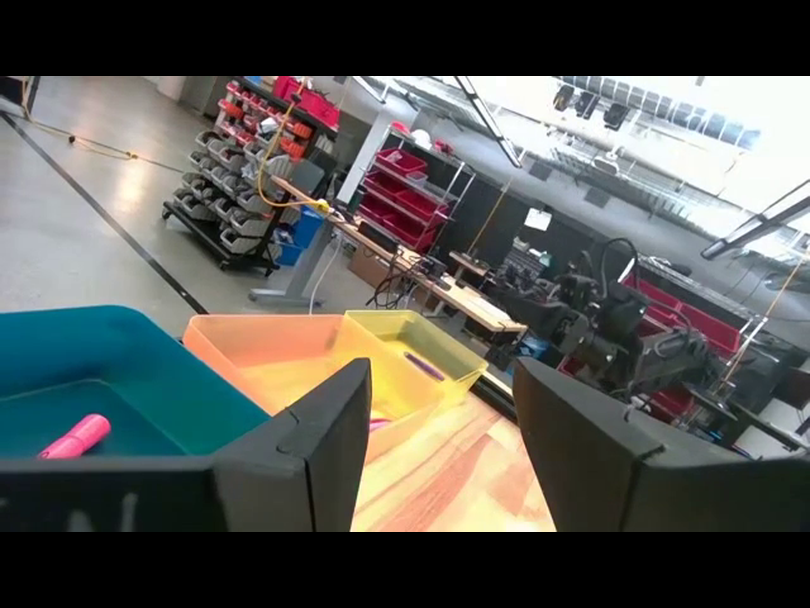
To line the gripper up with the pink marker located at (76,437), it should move two hundred twenty-two millimetres left and one hundred ten millimetres down.
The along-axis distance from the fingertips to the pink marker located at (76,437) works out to one hundred seventeen millimetres.
